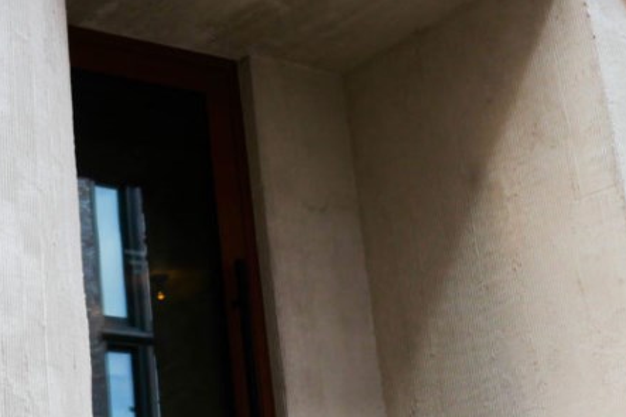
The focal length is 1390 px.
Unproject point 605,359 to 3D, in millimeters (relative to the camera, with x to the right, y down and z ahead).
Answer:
(872, 450, 4231)

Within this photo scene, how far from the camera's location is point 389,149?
4.99 m

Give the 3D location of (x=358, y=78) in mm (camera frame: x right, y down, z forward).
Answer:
(166, -479, 5134)

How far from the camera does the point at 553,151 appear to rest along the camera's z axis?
175 inches

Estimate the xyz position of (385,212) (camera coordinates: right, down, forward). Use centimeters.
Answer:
(26, 1, 497)

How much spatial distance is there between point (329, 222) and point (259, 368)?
0.62 m

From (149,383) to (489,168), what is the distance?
132 centimetres

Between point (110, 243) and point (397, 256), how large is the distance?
3.46 ft

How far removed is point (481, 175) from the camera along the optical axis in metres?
4.66

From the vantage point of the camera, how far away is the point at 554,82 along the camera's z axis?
446cm

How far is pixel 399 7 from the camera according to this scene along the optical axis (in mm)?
4730

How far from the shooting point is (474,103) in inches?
186

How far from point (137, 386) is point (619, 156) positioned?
5.39 feet

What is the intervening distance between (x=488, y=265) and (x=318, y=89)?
0.98m

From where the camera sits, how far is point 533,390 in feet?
14.5

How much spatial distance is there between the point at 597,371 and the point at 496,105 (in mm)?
951

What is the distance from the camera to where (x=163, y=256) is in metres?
4.58

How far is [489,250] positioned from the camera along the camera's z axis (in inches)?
181
